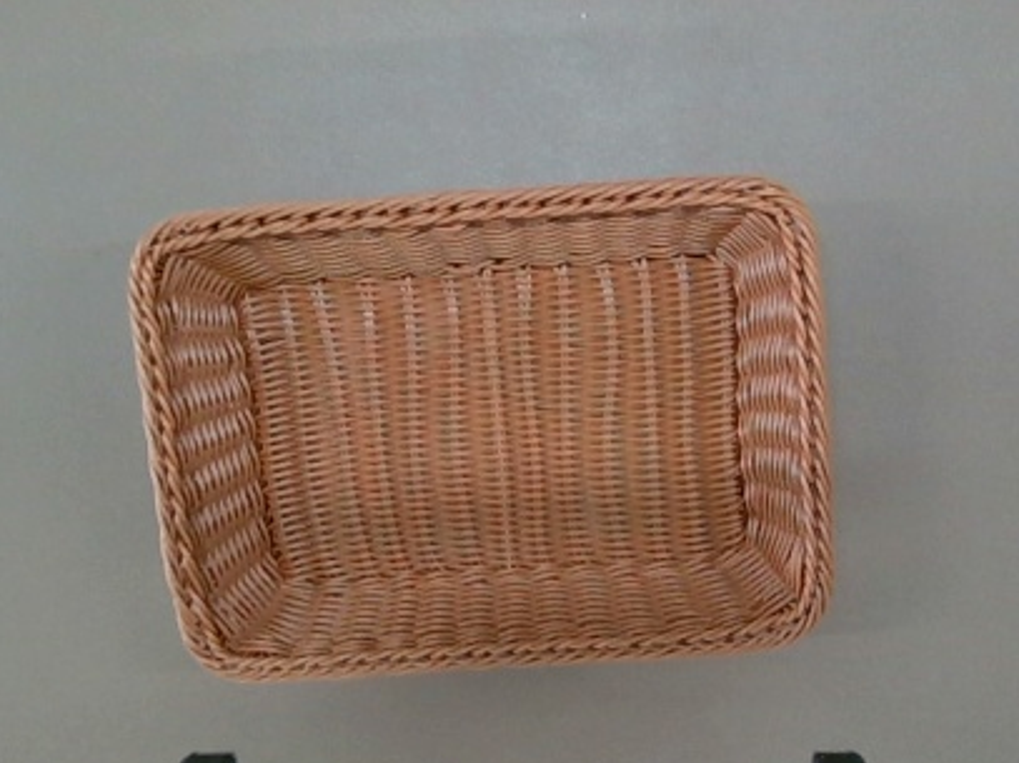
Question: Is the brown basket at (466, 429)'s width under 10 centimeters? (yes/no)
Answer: No.

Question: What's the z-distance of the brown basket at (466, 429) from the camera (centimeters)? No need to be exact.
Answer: 55 centimeters.

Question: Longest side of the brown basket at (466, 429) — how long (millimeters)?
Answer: 338 millimeters.

